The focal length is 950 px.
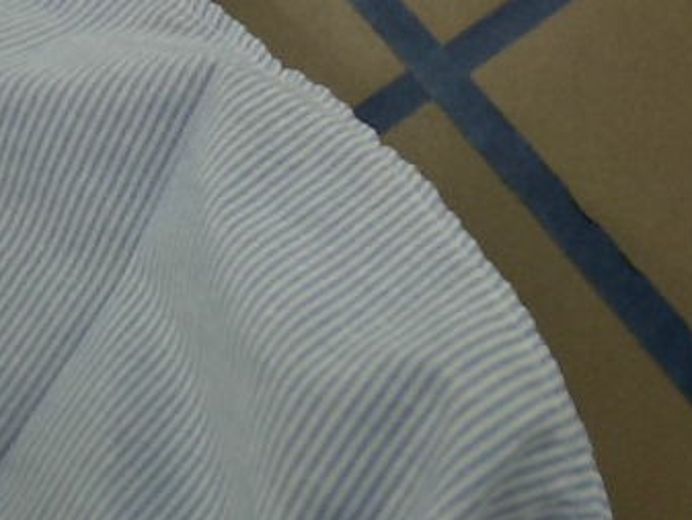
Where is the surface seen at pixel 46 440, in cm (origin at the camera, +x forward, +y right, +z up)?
(20.8, -6.7, -4.0)

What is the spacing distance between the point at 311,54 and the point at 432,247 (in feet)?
0.22

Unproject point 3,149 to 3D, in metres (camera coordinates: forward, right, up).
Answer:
(0.217, -0.080, 0.026)

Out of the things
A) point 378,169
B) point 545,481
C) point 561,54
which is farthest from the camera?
point 561,54

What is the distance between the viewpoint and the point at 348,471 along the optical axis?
0.17 meters

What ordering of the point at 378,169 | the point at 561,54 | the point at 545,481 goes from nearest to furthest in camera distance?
1. the point at 545,481
2. the point at 378,169
3. the point at 561,54

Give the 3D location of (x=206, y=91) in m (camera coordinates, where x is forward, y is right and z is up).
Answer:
(0.210, -0.031, 0.038)

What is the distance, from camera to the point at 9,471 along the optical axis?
0.687 ft

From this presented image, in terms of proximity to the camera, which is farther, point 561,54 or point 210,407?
point 561,54

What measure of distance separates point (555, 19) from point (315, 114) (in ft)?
0.20

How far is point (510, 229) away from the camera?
0.21 m

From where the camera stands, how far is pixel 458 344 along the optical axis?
6.77 inches

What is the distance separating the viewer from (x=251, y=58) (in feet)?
0.70

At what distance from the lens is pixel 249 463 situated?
0.600 ft

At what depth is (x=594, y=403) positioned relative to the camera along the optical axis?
7.55 inches

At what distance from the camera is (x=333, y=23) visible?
228mm

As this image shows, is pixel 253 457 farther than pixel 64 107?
No

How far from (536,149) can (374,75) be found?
0.04 metres

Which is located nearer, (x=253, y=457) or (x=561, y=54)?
(x=253, y=457)

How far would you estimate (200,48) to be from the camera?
214mm

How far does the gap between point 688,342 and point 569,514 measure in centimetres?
4.7

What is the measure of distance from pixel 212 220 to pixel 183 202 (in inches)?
0.46

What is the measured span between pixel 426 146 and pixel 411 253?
0.124 feet
